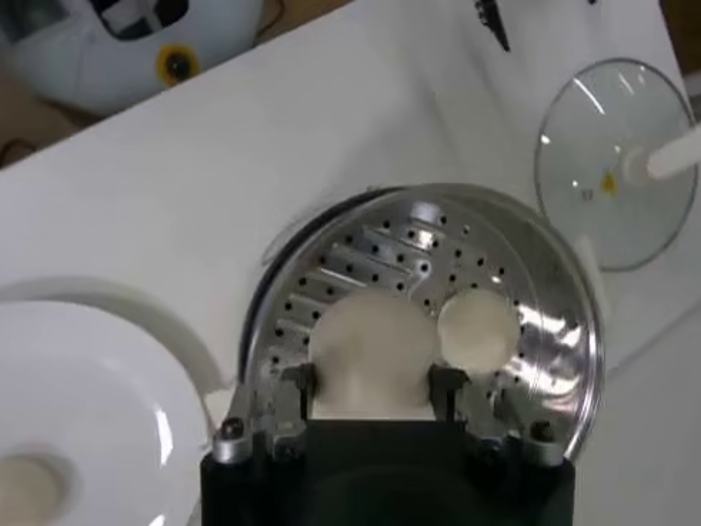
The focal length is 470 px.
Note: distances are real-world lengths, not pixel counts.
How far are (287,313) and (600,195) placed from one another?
1.644 feet

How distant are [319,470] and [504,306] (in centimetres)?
30.5

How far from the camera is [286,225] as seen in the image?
0.53 m

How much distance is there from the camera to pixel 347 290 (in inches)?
15.59

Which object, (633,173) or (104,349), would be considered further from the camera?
(633,173)

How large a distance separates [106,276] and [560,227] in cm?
56.2

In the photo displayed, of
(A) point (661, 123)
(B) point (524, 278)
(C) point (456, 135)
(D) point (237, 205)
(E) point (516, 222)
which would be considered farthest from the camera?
(A) point (661, 123)

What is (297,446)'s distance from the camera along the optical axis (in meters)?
0.14

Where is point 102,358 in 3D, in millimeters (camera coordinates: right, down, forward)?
(-251, 96, 468)

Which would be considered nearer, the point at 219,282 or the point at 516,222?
the point at 516,222

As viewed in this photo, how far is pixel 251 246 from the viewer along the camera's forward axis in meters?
0.52

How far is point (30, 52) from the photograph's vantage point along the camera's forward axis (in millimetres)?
887

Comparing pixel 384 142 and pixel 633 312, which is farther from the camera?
pixel 633 312

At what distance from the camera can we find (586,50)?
631 millimetres

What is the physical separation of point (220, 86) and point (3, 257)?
0.891 ft

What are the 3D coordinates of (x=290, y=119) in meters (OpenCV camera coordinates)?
(-0.067, -0.159, 0.520)

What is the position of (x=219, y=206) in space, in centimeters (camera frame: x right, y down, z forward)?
(-14.1, -6.1, 50.3)

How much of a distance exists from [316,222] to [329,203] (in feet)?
0.57

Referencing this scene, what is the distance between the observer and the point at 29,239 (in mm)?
449

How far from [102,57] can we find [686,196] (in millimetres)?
1063

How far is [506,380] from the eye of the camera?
1.496 feet

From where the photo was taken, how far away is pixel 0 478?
1.484 feet

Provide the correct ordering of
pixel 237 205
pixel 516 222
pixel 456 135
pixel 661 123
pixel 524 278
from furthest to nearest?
pixel 661 123
pixel 456 135
pixel 237 205
pixel 524 278
pixel 516 222
